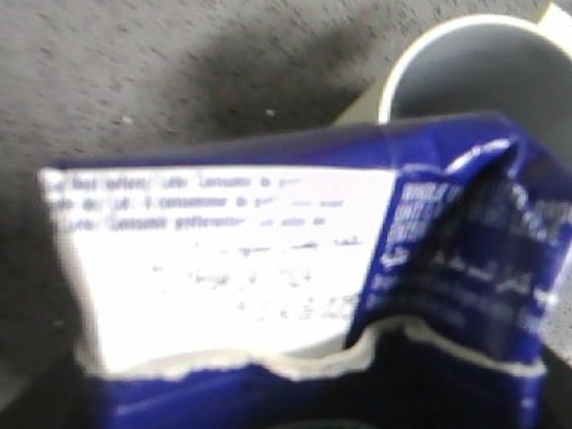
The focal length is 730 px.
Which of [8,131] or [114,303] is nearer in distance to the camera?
[114,303]

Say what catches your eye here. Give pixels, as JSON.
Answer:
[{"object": "cup", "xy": [499, 102]}]

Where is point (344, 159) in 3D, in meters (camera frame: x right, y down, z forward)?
(0.006, -0.006, 0.074)

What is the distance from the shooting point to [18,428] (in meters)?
0.079

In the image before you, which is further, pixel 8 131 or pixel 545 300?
pixel 8 131

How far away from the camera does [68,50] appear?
0.311 metres

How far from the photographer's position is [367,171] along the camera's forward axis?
0.247 feet

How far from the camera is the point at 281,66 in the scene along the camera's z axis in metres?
0.328

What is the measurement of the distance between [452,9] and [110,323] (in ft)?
1.002

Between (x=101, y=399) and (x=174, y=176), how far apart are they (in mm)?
26

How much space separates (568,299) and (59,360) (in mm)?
286

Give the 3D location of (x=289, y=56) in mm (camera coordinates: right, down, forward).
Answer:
(1, -72, 330)

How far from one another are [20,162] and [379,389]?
24.4 cm

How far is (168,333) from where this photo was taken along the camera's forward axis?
77 millimetres

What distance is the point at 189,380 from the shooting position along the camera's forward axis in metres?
0.079

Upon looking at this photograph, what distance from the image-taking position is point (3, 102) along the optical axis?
0.993 feet

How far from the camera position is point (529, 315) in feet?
0.253
